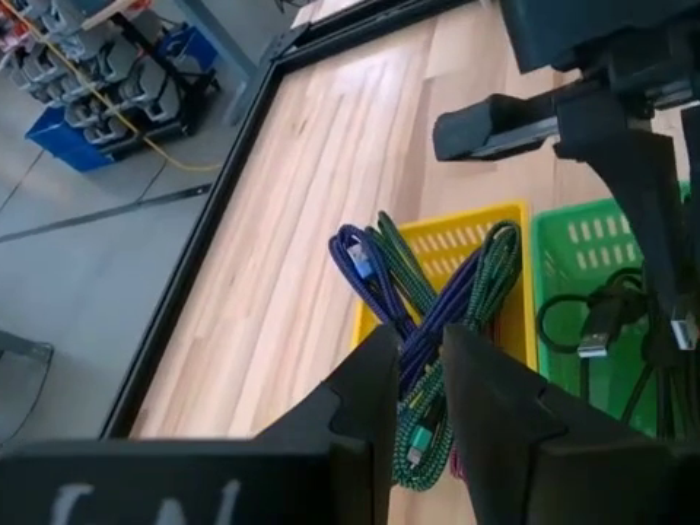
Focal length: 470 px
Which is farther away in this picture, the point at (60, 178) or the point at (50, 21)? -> the point at (60, 178)
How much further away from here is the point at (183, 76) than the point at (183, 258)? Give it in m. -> 2.49 m
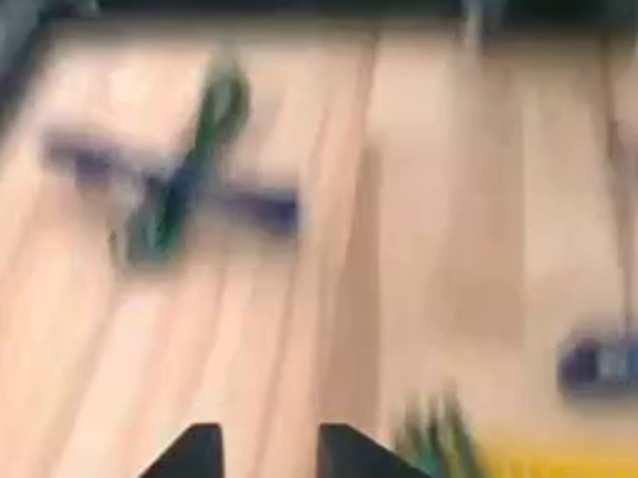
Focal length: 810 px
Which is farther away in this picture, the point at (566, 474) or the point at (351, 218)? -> the point at (351, 218)
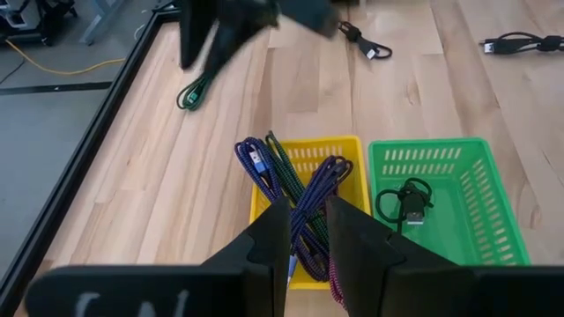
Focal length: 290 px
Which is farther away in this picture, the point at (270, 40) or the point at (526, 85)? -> the point at (270, 40)
